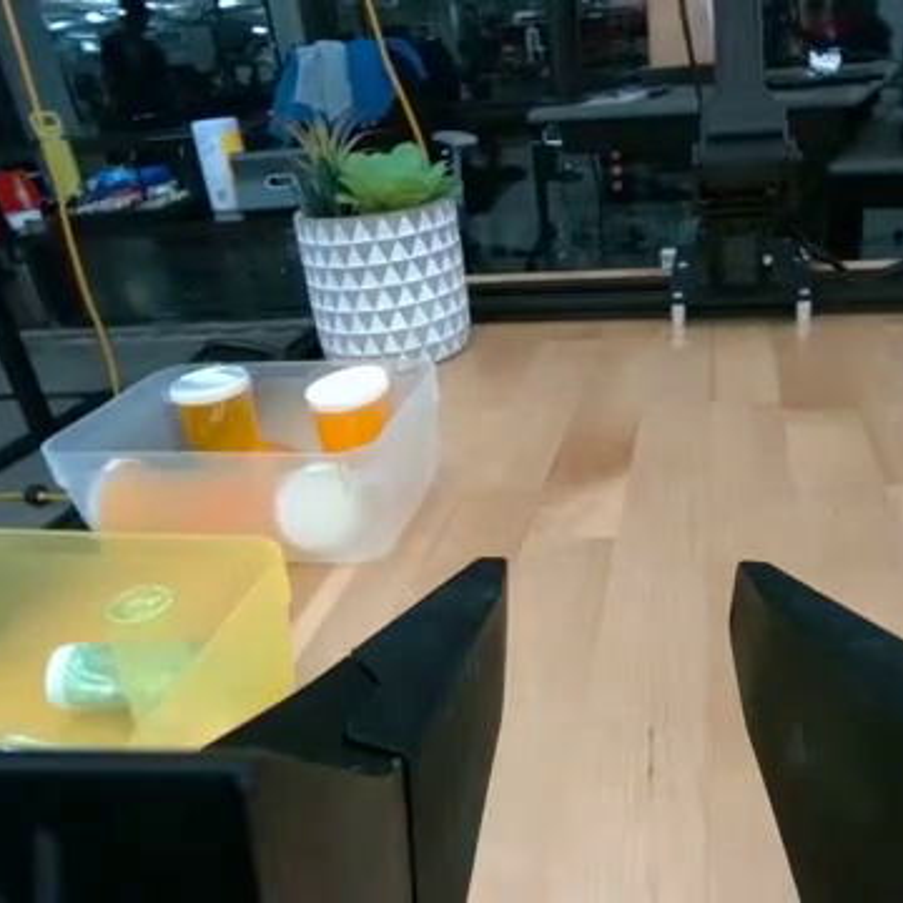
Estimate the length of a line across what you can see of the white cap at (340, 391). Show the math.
True span ≈ 4.7 cm
Edge pixels: (307, 403), (388, 376)
Span in pixels = sqrt((388 - 307)^2 + (403 - 376)^2) = 85 px
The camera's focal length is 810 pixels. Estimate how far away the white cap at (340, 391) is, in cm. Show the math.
Distance from the camera = focal length * true span / span in pixels = 810 * 4.7 / 85 = 44.8 cm
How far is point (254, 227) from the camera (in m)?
2.03
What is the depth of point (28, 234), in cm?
209.5
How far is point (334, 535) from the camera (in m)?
0.40
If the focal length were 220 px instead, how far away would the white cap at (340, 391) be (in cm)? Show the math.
Distance from the camera = focal length * true span / span in pixels = 220 * 4.7 / 85 = 12.2 cm
